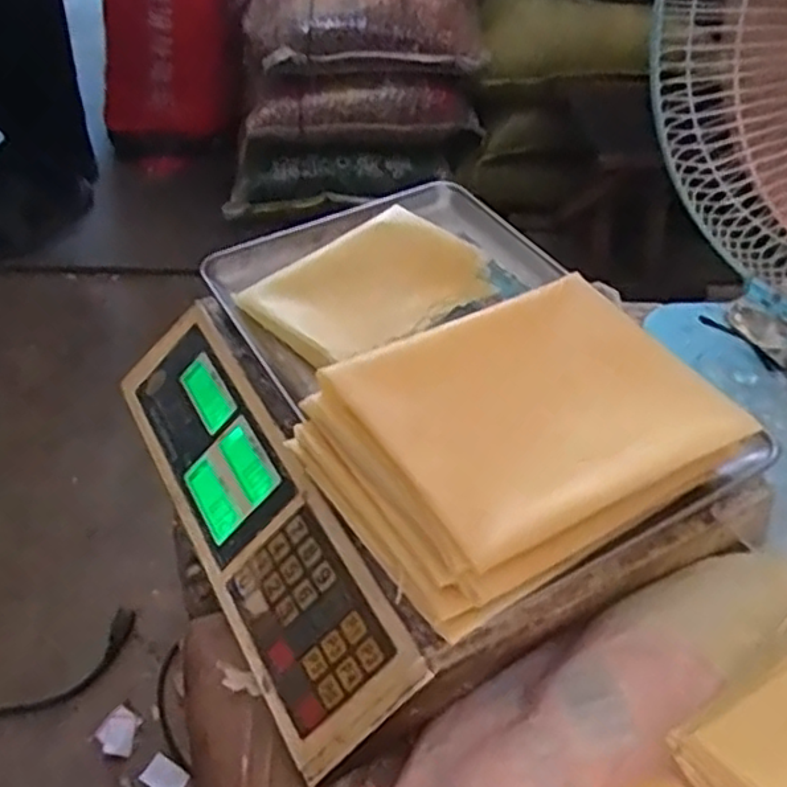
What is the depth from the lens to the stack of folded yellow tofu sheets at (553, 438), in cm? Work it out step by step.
Opposite edges: (352, 531), (653, 338)
Actual size across the line of sight ≈ 19.5 cm
Apparent size = √((653 − 352)² + (531 − 338)²) = 358 px
Focal length ≈ 810 px
Distance = focal length × actual size ÷ apparent size = 810 × 19.5 ÷ 358 = 44.1 cm
